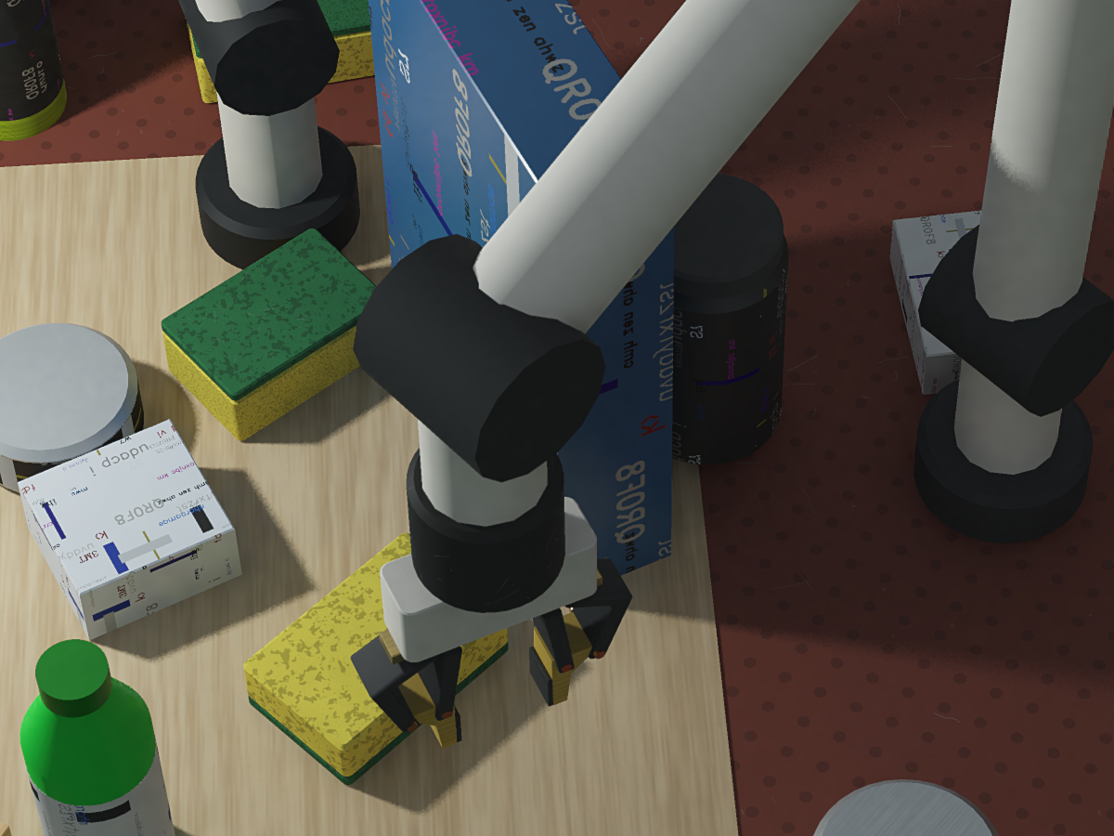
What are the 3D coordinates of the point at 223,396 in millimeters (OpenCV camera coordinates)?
(-159, -10, 1686)

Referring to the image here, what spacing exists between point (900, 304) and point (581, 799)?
0.33 m

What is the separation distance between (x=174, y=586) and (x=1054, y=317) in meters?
0.42

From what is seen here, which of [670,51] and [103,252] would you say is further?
[103,252]

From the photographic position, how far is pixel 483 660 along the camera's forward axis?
1.61 m

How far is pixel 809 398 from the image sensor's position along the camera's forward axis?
1.72 meters

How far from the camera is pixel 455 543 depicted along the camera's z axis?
1.32m

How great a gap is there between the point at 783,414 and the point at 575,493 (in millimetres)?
166

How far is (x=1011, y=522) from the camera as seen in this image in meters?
1.64

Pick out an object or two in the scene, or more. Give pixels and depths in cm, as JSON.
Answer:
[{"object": "jar", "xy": [728, 322], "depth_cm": 160.2}, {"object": "bottle", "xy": [92, 750], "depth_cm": 145.7}]

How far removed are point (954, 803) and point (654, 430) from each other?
0.694 feet

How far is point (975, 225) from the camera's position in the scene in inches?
68.61

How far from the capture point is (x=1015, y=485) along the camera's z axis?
163.9cm

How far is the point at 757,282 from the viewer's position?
159.4 cm

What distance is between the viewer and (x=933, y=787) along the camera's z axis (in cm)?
153.9

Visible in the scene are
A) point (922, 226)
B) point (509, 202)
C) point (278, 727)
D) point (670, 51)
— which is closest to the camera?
point (670, 51)

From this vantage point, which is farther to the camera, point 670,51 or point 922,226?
point 922,226

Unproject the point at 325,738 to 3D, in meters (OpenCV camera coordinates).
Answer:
(-0.103, 0.142, 1.566)
